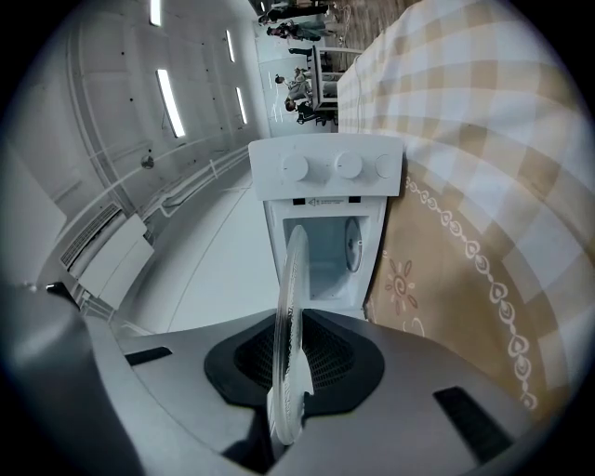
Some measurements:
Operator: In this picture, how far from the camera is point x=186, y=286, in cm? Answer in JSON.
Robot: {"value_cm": 112.8}
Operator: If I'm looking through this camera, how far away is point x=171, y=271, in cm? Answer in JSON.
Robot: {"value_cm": 128.2}
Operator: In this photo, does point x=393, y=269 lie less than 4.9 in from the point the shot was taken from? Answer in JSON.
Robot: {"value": false}
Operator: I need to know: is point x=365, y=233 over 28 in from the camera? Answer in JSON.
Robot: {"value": false}
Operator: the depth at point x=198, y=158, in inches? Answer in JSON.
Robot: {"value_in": 110.4}
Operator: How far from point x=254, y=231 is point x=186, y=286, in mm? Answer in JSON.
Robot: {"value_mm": 915}
